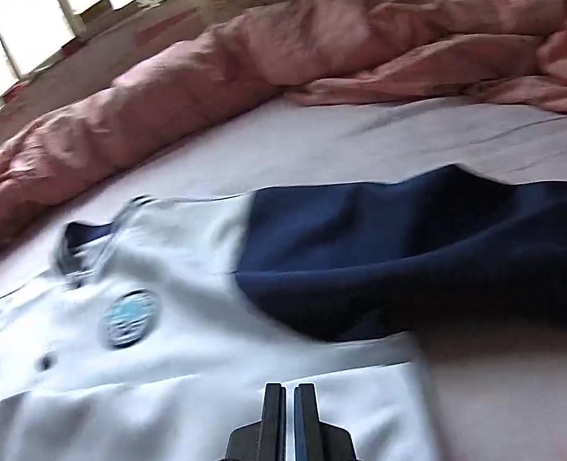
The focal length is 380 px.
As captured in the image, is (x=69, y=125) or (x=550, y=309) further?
(x=69, y=125)

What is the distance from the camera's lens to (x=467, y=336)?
178mm

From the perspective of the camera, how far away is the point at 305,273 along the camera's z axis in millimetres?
219

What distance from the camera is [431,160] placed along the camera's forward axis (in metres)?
0.347

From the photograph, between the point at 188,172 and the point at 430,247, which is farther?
the point at 188,172

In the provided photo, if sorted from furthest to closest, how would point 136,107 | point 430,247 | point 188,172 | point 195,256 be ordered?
point 136,107 → point 188,172 → point 195,256 → point 430,247

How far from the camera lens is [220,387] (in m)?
0.181

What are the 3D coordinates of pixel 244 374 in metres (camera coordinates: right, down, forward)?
(-0.023, 0.082, 0.209)

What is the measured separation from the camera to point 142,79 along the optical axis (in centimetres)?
75.0

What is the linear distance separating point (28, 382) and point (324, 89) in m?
0.585

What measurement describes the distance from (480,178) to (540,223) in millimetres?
77

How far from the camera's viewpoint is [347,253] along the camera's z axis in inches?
10.54

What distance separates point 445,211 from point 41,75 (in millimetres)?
1217

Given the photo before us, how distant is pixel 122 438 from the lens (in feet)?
0.553

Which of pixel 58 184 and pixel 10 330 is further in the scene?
pixel 58 184

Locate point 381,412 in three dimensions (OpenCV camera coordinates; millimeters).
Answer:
(42, 76, 145)

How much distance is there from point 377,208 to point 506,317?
0.132 metres

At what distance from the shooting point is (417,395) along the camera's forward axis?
0.487 ft

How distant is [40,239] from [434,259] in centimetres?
74.7

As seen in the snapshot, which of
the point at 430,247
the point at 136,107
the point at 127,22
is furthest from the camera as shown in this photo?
the point at 127,22

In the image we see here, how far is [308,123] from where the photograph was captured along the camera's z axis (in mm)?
567

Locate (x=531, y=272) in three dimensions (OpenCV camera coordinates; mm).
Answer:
(121, 16, 158)

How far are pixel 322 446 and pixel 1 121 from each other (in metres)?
1.388
